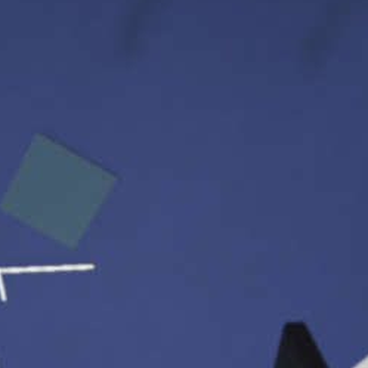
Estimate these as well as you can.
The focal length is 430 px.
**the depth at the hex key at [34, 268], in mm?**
approximately 321 millimeters

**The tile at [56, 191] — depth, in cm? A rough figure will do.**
approximately 31 centimeters

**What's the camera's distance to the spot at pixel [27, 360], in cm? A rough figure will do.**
approximately 35 centimeters

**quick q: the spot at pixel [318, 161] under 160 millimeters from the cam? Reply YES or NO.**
NO

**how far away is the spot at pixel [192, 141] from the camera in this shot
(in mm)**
approximately 312 millimeters

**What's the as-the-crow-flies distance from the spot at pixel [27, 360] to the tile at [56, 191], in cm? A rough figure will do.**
approximately 17 centimeters

